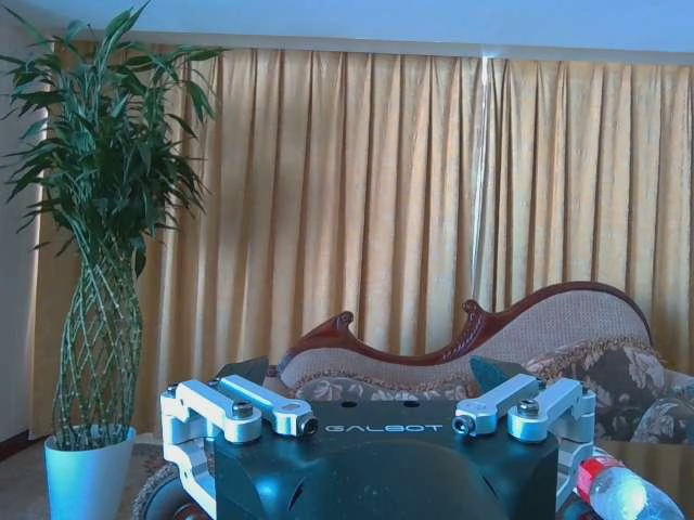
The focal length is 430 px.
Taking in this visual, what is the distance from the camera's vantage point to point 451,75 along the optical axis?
2.472 meters

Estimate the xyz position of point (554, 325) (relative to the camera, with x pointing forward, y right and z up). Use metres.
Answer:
(1.843, 0.892, -0.260)

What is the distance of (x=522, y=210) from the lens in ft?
8.122

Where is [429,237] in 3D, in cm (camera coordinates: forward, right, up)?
(245.7, 46.6, 16.1)

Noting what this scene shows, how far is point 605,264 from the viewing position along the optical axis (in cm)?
246.3

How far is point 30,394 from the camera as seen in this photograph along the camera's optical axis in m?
2.428

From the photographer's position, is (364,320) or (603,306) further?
(364,320)

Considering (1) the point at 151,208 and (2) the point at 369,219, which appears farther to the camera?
(2) the point at 369,219

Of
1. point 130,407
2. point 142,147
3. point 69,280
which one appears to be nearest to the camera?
point 142,147

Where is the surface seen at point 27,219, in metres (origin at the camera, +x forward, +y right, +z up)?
(2.284, -1.733, 0.251)

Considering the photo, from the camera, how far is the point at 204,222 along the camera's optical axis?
247.3 centimetres

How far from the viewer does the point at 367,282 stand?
2455 millimetres

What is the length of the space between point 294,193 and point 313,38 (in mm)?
849

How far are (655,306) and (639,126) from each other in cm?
105.6

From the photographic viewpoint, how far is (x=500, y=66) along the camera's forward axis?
2488mm

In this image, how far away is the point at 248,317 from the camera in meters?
2.482

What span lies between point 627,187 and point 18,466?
363.6 cm

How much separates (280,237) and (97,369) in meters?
1.131

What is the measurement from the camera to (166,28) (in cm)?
221.0

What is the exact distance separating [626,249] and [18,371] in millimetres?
3499

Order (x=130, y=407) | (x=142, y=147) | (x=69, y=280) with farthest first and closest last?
(x=69, y=280)
(x=130, y=407)
(x=142, y=147)

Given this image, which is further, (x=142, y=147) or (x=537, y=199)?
(x=537, y=199)

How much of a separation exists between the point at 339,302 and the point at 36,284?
174.1 cm
